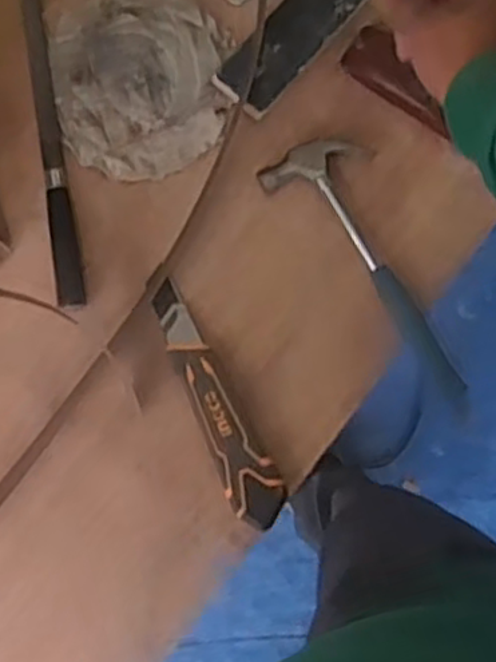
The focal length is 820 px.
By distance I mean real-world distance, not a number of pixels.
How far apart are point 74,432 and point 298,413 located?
0.632 ft

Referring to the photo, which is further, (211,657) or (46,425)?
(211,657)

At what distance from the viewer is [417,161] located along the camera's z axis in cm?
73.7

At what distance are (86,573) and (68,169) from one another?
345mm

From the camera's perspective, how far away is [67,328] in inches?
28.25

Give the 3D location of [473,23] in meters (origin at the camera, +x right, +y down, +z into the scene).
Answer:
(0.149, -0.202, 0.526)

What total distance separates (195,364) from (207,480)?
0.097 metres

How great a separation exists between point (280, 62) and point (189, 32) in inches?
3.60

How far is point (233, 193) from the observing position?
742 mm

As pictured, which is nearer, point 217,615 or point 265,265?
point 265,265

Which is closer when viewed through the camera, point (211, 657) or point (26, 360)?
point (26, 360)

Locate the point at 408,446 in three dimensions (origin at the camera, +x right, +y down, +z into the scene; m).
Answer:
(0.252, 0.176, 1.351)

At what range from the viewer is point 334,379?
0.727 metres

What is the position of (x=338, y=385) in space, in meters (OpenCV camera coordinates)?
(0.077, 0.045, 0.725)

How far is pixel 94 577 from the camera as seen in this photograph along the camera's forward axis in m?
0.709

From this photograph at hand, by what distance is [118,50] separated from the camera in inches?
28.99

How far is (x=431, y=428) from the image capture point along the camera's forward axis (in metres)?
1.354

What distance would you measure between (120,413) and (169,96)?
287 mm

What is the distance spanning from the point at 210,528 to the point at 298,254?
244 millimetres

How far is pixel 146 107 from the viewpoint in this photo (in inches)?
28.70

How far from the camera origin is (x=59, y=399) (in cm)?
72.1
